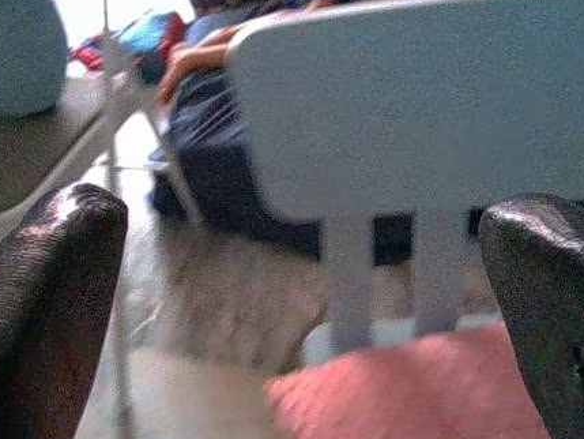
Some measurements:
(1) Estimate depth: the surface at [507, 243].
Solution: It's 0.097 meters away.
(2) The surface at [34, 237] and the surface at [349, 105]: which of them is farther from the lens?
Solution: That's the surface at [349, 105].
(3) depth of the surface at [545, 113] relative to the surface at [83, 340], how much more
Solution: 0.367 meters farther.
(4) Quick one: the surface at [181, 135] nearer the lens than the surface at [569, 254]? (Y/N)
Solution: N
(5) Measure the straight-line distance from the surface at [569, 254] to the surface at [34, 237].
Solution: Roughly 0.073 meters.
